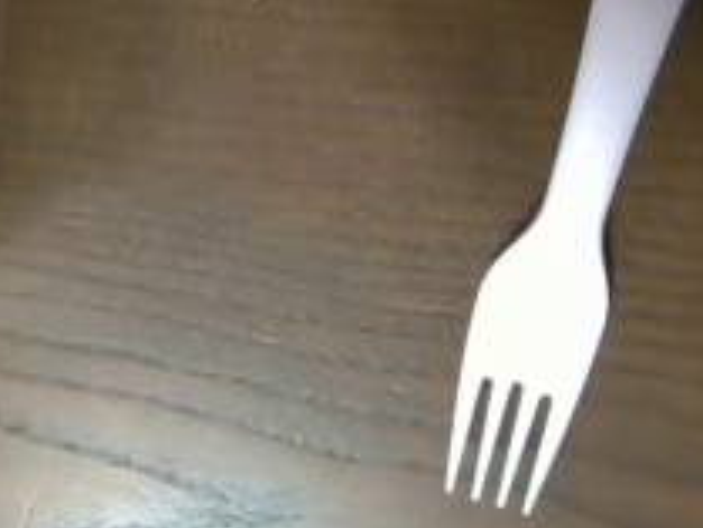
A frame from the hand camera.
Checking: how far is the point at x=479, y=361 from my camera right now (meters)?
0.23
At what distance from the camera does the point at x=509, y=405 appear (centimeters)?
23
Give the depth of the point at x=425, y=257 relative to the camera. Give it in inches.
9
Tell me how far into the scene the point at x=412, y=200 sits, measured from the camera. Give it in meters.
0.23
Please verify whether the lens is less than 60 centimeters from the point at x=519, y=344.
Yes
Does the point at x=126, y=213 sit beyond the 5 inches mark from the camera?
Yes
